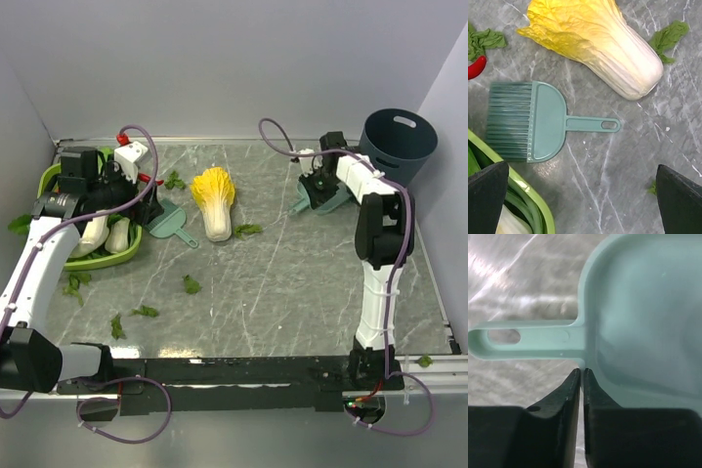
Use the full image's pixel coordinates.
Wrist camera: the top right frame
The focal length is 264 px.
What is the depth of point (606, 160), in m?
0.387
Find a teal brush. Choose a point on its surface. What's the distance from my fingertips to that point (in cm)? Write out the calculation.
Where the fingertips would meet: pixel (581, 170), depth ~ 14.9 cm
Teal brush: pixel (529, 121), depth ~ 38.3 cm
Forward = object depth - fingertip depth = 38.3 - 14.9 = 23.4 cm
Right of the fingertips ~ -8.5 cm
Down from the fingertips ~ -4.4 cm
Total distance = sqrt(forward**2 + right**2 + down**2) = sqrt(23.4**2 + (-8.5)**2 + (-4.4)**2) = 25.3 cm
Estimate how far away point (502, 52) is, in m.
0.399
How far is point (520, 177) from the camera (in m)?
0.300
